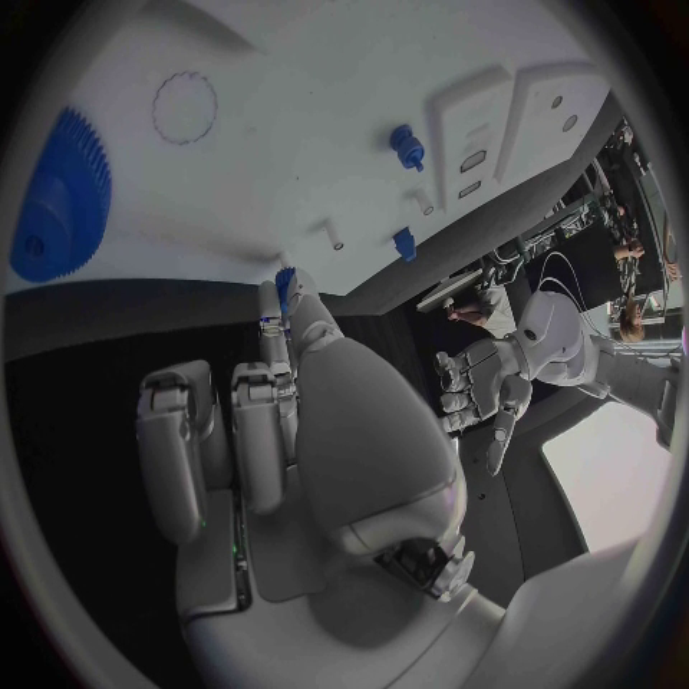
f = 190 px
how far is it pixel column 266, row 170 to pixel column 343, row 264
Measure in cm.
13.5 centimeters
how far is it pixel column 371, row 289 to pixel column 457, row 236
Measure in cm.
16.7 centimeters
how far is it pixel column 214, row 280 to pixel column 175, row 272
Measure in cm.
3.2 centimeters
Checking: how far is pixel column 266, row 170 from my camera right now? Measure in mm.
72 millimeters
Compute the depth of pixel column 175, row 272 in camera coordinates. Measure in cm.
9.3 centimeters
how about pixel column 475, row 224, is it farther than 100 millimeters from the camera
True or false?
true
